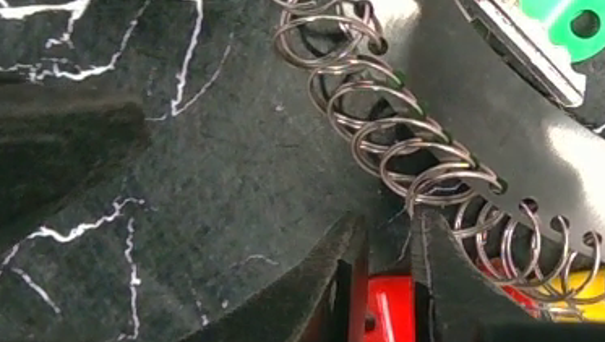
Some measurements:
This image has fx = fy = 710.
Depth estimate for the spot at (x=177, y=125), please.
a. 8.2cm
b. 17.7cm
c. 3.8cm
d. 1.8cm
b. 17.7cm
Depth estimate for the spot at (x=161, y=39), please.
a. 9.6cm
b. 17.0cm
b. 17.0cm
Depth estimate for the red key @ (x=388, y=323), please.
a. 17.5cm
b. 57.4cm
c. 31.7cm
a. 17.5cm
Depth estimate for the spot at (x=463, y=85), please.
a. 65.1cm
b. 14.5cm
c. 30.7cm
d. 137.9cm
b. 14.5cm
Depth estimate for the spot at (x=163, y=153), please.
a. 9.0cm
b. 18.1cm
b. 18.1cm
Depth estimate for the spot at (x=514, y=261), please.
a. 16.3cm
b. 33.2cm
a. 16.3cm
